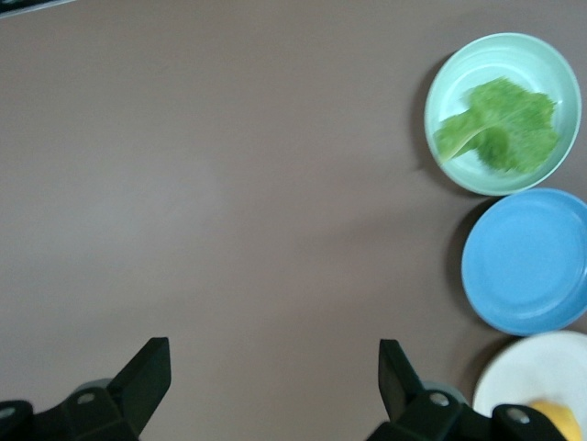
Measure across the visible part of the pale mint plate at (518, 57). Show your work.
True size ≈ 19.7 cm
Edges: (503, 33), (503, 194)
Size in the image = 194 - 33 = 161 px
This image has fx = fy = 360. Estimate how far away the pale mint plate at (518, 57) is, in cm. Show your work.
Depth = focal length × true size / size in the image = 360 × 19.7 / 161 = 44.0 cm
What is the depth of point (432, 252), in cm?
48.8
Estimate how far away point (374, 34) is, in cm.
45.4
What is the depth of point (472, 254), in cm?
47.4
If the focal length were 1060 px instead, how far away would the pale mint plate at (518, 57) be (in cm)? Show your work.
Depth = focal length × true size / size in the image = 1060 × 19.7 / 161 = 129.7 cm
